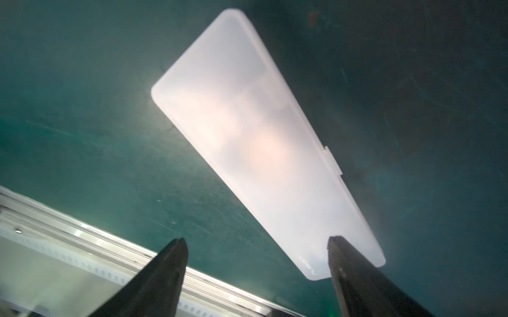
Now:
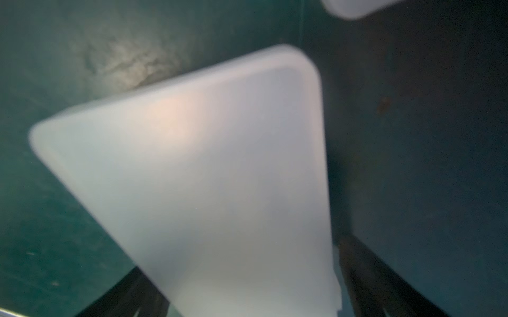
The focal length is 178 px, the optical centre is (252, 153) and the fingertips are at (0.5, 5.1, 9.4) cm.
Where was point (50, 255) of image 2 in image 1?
[167, 199]
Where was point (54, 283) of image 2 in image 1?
[173, 222]
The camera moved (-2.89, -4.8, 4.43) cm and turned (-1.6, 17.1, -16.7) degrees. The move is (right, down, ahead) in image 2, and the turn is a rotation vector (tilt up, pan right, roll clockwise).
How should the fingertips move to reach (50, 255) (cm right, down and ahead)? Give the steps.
Same point in image 1: (167, 199)
Lens distortion: small
With the camera's turn undone = (167, 199) rotated by (1.6, -17.1, 16.7) degrees = (77, 163)
Shift in y = 163 - 255 = -92 px
Pixels from centre = 163 - 153 = 10 px
Depth = (focal length × move down - pixels from centre × move ahead) / shift = (178 × (-4.8) - 10 × 4.43) / (-92) = (-854.4 - 44.3) / (-92) = -898.7 / (-92) = 9.8 cm
Right of the camera ≈ -11.1 cm
Down from the camera ≈ 5.3 cm
From the fingertips = (right, down, depth) - fingertips = (-11.1, 5.3, 9.8) - (0.5, 5.1, 9.4) = (-11.6, 0.2, 0.4) cm
Would closing now pinch that exact spot? no
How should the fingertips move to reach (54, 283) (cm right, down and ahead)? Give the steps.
Same point in image 1: (173, 222)
Lens distortion: small
With the camera's turn undone = (173, 222) rotated by (1.6, -17.1, 16.7) degrees = (78, 192)
Shift in y = 192 - 283 = -91 px
Pixels from centre = 192 - 153 = 39 px
Depth = (focal length × move down - pixels from centre × move ahead) / shift = (178 × (-4.8) - 39 × 4.43) / (-91) = (-854.4 - 172.77) / (-91) = -1027.17 / (-91) = 11.3 cm
Right of the camera ≈ -12.6 cm
Down from the camera ≈ 7.7 cm
From the fingertips = (right, down, depth) - fingertips = (-12.6, 7.7, 11.3) - (0.5, 5.1, 9.4) = (-13.1, 2.6, 1.9) cm
Would closing now pinch that exact spot? no
